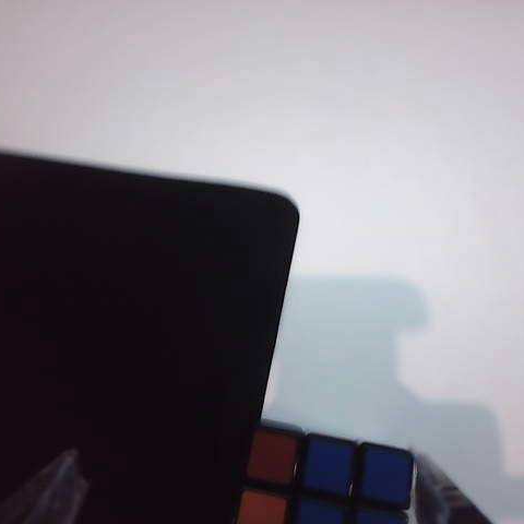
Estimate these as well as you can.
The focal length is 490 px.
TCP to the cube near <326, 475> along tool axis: 4.7 centimetres.
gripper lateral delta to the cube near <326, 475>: Right: 2.1 centimetres.
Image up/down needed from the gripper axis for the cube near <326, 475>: Down.
